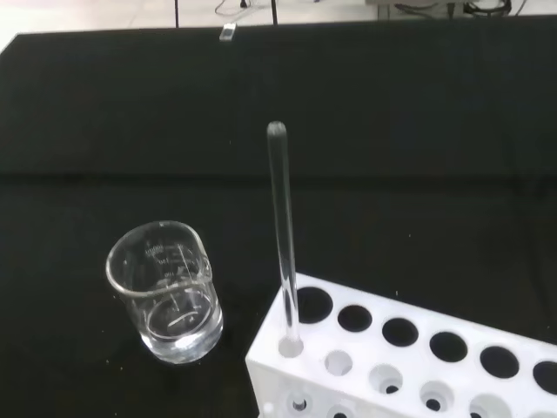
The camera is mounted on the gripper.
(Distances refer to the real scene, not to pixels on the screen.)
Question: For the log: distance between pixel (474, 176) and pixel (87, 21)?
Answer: 95.0 inches

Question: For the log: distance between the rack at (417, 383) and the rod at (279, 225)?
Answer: 5.0 inches

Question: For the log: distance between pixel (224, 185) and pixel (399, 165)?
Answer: 7.3 inches

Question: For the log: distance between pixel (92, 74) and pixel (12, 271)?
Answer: 13.4 inches

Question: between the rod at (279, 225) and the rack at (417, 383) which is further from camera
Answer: the rack

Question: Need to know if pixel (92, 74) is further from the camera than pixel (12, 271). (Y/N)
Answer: Y

